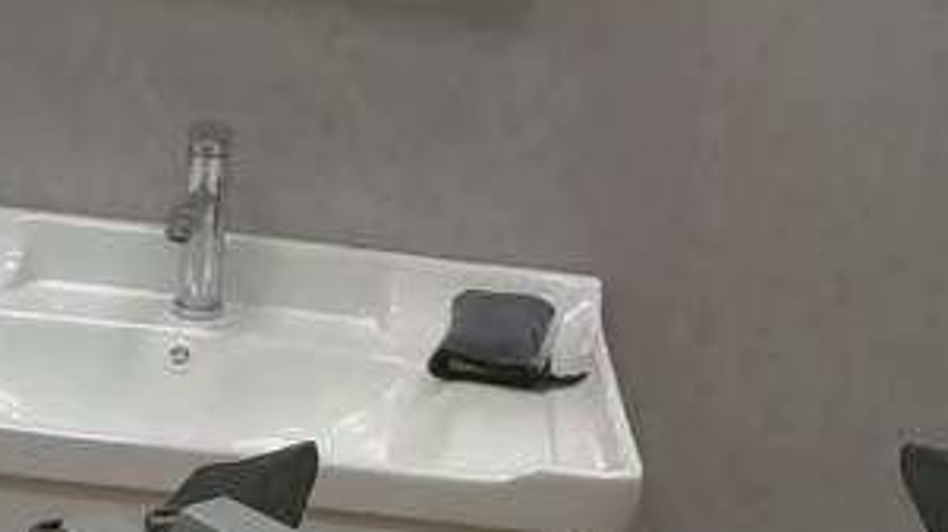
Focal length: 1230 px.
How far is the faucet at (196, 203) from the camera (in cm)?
124.3
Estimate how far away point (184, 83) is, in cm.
125.5
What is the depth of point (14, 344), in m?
1.16
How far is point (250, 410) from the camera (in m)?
1.17
